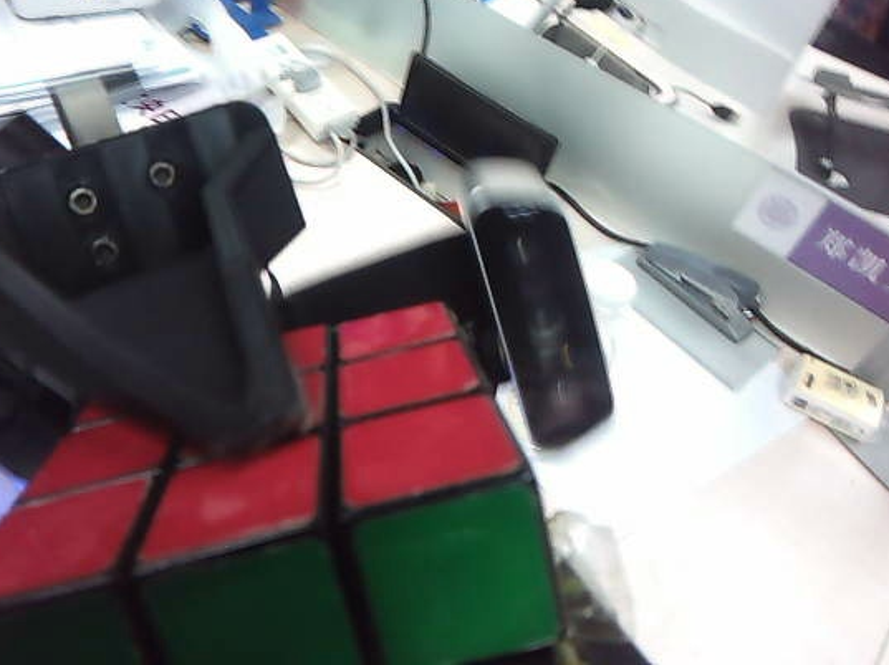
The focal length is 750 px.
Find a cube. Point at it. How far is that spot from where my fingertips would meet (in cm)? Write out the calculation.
Where the fingertips would meet: at (310, 558), depth ≈ 9.6 cm
Cube: at (235, 574), depth ≈ 7.1 cm
Ahead = object depth − fingertip depth = 7.1 − 9.6 = -2.5 cm
Right of the fingertips ≈ -0.5 cm
Down from the fingertips ≈ -0.8 cm
Total distance = √(ahead² + right² + down²) = √((-2.5)² + (-0.5)² + (-0.8)²) = 2.7 cm
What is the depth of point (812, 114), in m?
0.961
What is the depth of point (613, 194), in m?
0.875
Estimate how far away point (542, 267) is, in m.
0.184
